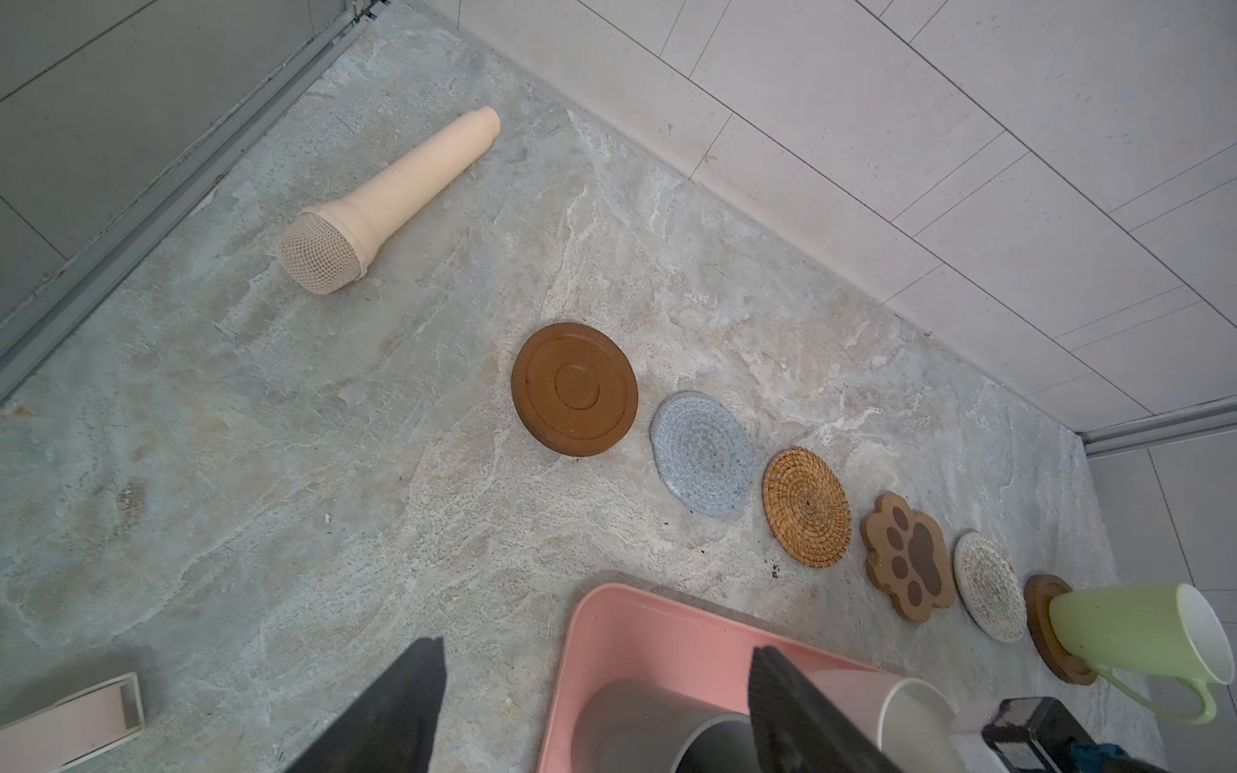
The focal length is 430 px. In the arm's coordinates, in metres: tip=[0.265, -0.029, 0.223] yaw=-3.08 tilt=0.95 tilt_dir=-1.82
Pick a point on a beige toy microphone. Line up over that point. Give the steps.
Beige toy microphone: at (332, 239)
Spot straight below the gripper: (467, 625)
Error right in the image ≈ -0.119 m
Error up in the image ≈ 0.217 m
Image right, in the arm's axes = (cos(yaw), sin(yaw)) = (cos(-3.08), sin(-3.08)) = (-0.998, -0.062)
Image up, in the arm's axes = (-sin(yaw), cos(yaw)) = (0.062, -0.998)
Move = error right × image right + error up × image up = -0.119 × (-0.998, -0.062) + 0.217 × (0.062, -0.998) = (0.132, -0.209) m
Goal = tip + move = (0.265, -0.029) + (0.132, -0.209) = (0.397, -0.238) m
Length of the move = √(0.132² + (-0.209)²) = 0.247 m
Lined up before moving (within 0.02 m)? 0.247 ≥ 0.02, so no
